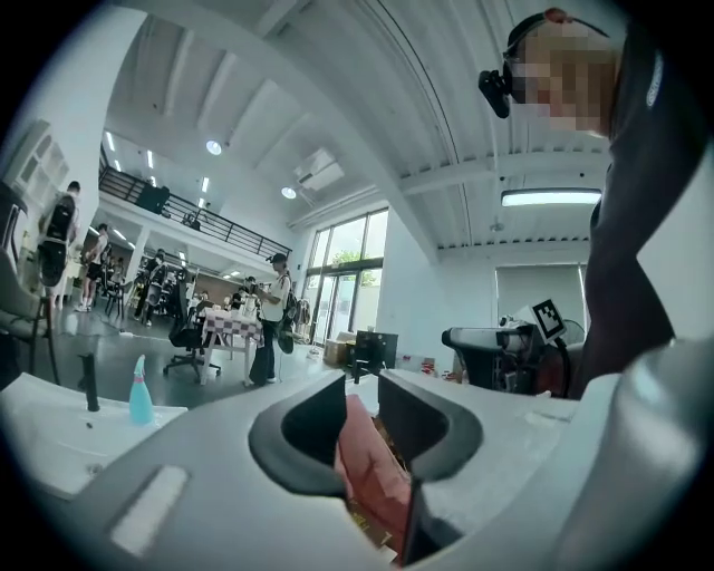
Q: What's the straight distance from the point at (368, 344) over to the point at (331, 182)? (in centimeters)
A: The segment joining the point at (368, 344) and the point at (331, 182) has a length of 474.7 centimeters.
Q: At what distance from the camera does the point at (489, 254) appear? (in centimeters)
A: Relative to the camera, the point at (489, 254) sits at a depth of 262.8 centimeters.
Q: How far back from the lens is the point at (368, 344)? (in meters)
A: The distance from the camera to the point at (368, 344) is 2.719 meters.
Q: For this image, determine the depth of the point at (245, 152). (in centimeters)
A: The range from the camera to the point at (245, 152) is 401.4 centimeters.
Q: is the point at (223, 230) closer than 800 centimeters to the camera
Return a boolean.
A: True
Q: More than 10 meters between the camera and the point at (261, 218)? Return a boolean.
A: False
